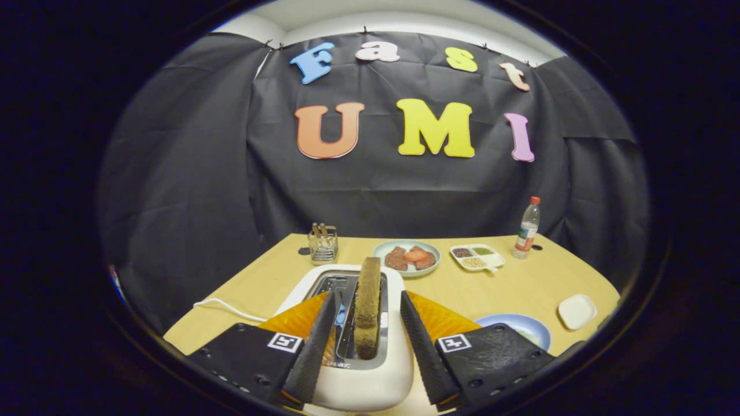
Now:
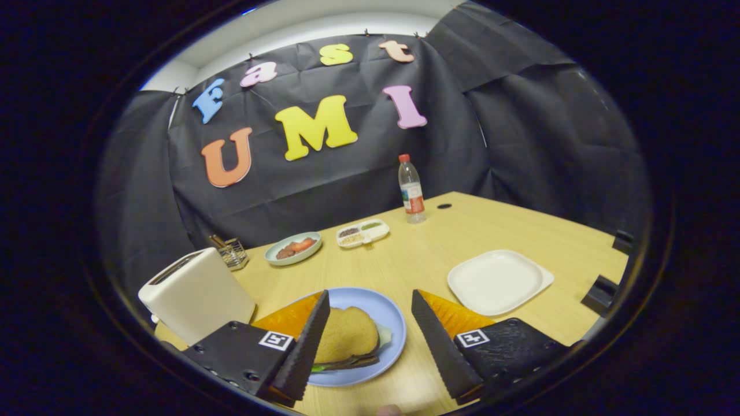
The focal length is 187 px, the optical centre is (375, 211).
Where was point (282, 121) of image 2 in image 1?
[404, 110]
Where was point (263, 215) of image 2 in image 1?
[354, 205]
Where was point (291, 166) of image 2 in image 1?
[401, 161]
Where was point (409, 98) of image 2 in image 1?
[524, 130]
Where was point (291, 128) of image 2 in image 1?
[412, 121]
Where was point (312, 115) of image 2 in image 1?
[437, 116]
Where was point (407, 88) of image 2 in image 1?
[524, 119]
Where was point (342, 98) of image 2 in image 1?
[468, 109]
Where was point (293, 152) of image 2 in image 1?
[408, 146]
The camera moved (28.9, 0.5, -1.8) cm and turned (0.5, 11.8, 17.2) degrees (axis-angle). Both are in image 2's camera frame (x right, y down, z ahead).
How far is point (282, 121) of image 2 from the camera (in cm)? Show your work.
Match in image 1: (404, 110)
Lens distortion: too large to triangulate
Depth ~ 74.0 cm
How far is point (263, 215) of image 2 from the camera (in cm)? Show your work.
Match in image 1: (354, 205)
Lens distortion: too large to triangulate
Depth ~ 79.6 cm
